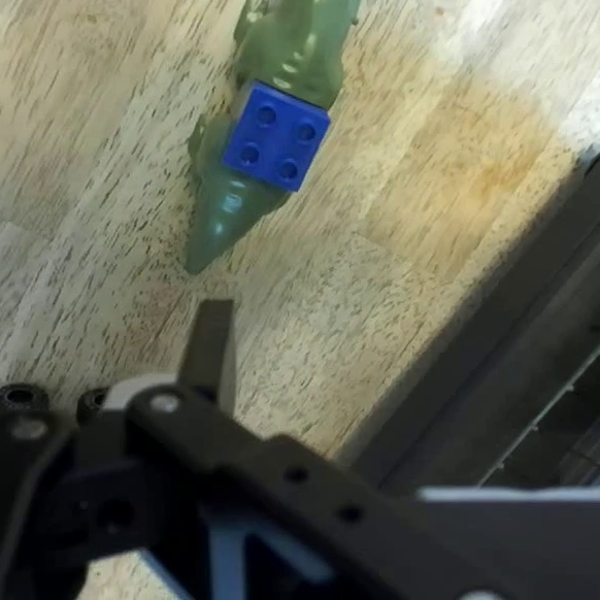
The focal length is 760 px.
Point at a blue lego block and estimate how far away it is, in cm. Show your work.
Pixel: (278, 132)
Edges: (257, 178), (292, 96)
Size in pixels = sqrt((292 - 257)**2 + (178 - 96)**2) = 89 px
Actual size ~ 3.5 cm
Depth = focal length * actual size / size in pixels = 760 * 3.5 / 89 = 29.9 cm
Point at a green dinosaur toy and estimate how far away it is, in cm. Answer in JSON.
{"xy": [292, 31], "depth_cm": 29.7}
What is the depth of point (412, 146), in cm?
37.8
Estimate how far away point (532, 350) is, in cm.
36.3
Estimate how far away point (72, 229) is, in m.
0.363
